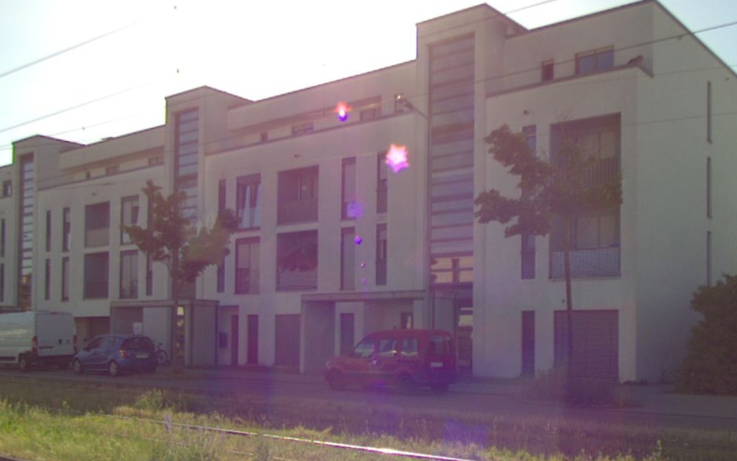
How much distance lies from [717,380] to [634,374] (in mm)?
3843

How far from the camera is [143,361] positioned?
3014 cm

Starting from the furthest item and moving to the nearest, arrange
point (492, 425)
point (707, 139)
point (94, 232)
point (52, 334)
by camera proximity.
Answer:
point (94, 232)
point (52, 334)
point (707, 139)
point (492, 425)

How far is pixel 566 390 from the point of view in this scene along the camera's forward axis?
18774 millimetres

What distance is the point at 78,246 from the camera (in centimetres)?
4604

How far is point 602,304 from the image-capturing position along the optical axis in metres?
26.1

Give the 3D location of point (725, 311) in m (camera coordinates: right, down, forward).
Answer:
(10.19, 2.26, 23.21)

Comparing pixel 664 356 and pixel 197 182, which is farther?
pixel 197 182

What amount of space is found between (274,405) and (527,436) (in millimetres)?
7331

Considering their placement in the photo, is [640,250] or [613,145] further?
[613,145]

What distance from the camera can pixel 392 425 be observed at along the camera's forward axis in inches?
533

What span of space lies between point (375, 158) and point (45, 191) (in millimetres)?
26155

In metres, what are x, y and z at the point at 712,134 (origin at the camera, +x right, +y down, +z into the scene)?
(13.45, -3.61, 32.41)

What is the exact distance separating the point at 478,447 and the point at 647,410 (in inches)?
355

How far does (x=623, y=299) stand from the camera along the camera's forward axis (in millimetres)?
25712

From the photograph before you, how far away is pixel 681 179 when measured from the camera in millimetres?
29239

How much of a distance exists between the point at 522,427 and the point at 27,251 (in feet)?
147

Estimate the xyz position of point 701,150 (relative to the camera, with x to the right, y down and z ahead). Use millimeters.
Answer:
(12491, -2858, 31073)

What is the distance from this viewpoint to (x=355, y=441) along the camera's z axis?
11.4 metres

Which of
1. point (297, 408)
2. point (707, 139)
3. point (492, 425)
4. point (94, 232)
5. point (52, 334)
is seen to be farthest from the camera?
point (94, 232)

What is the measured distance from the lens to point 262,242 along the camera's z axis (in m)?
36.5

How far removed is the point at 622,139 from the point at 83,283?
31314mm

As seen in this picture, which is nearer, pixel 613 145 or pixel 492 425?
pixel 492 425
